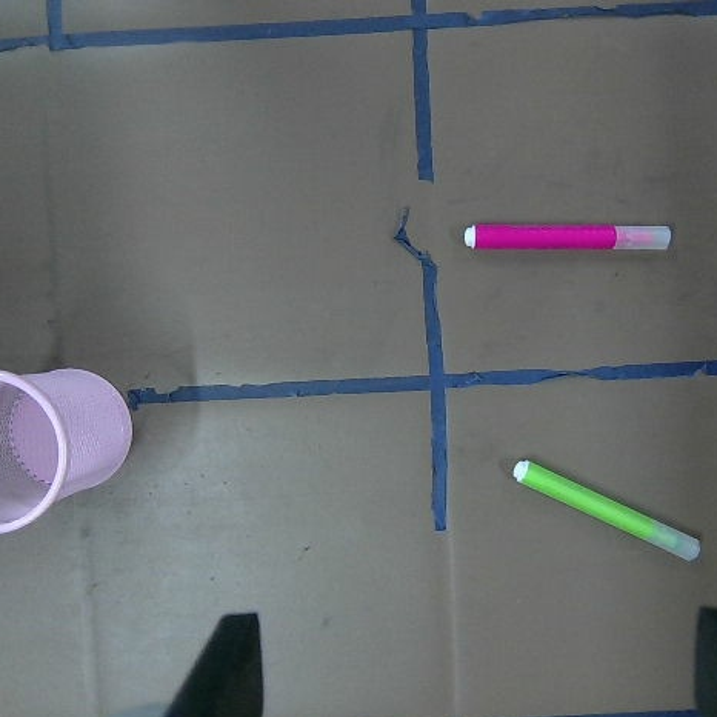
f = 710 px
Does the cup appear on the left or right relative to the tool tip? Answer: Hmm, left.
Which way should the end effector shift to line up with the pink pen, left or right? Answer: Going by the photo, right.
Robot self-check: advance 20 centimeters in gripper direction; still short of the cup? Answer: Yes
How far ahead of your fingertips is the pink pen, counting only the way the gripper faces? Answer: 31.7 centimeters from the fingertips.
